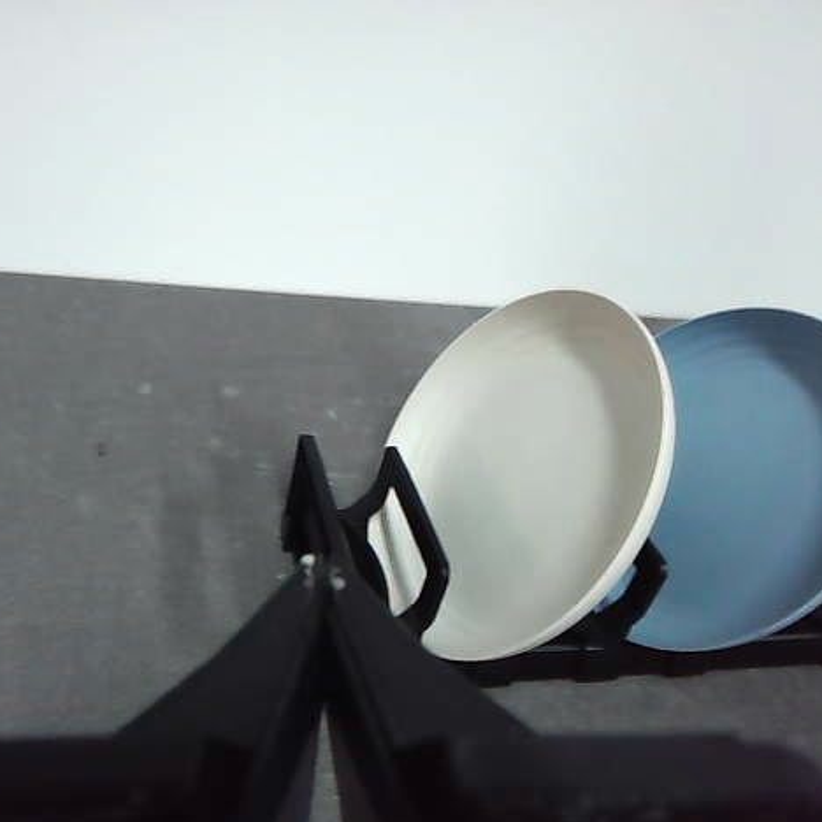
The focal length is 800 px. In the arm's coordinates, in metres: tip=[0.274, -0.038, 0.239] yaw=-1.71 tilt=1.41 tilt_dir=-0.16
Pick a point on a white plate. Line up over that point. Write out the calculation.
White plate: pixel (538, 471)
Going straight down, the gripper lands: below the image
Gap right in the image ≈ 0.134 m
Gap up in the image ≈ 0.253 m
Image right, in the arm's axes = (cos(yaw), sin(yaw)) = (cos(-1.71), sin(-1.71)) = (-0.139, -0.990)
Image up, in the arm's axes = (-sin(yaw), cos(yaw)) = (0.990, -0.139)
Move = gap right × image right + gap up × image up = 0.134 × (-0.139, -0.990) + 0.253 × (0.990, -0.139) = (0.232, -0.168) m
Target = tip + move = (0.274, -0.038) + (0.232, -0.168) = (0.506, -0.206) m
Length of the move = √(0.232² + (-0.168)²) = 0.286 m
Lined up before moving (within 0.02 m)? 0.286 ≥ 0.02, so no
